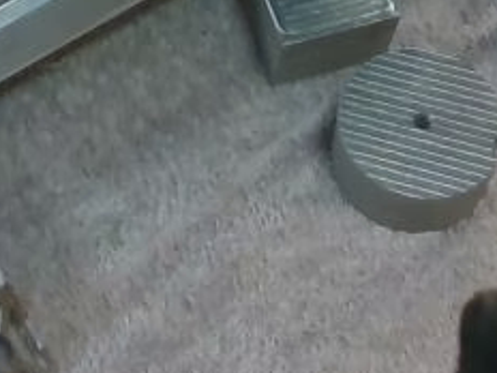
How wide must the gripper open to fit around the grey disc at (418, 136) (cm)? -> 4.7 cm.
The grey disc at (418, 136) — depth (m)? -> 0.386 m.
